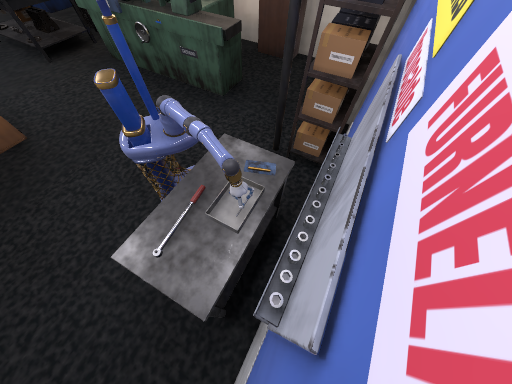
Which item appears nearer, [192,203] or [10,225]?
[192,203]

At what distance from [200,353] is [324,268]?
1585mm

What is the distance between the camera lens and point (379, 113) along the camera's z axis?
1.335 ft

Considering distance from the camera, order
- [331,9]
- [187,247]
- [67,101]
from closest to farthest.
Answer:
[187,247] < [67,101] < [331,9]

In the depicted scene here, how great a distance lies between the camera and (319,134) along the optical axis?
205.3 cm

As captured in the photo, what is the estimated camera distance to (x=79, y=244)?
5.840 ft

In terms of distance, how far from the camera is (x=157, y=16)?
2.520 m

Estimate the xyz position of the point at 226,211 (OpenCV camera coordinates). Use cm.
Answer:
(-16.2, 10.7, 109.2)

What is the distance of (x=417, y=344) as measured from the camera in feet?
0.317

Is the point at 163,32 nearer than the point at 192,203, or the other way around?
the point at 192,203

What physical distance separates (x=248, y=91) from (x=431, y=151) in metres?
3.355

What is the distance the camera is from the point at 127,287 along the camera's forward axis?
1602 mm

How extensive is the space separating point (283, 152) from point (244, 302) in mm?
1666

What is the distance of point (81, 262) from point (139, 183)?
0.858m

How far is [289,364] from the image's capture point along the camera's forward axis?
30.1cm

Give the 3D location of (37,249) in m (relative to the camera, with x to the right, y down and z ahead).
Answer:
(-1.918, 0.505, 1.748)

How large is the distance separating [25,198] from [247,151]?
2.402 m

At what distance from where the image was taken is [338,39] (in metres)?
1.346

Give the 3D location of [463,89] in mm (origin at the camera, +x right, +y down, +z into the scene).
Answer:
(168, -83, 161)

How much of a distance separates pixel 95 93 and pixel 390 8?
3.739 meters

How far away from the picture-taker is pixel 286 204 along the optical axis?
2.046 meters

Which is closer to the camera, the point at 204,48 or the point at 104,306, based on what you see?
the point at 104,306

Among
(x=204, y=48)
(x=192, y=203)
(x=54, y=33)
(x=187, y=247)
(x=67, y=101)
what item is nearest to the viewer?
(x=187, y=247)
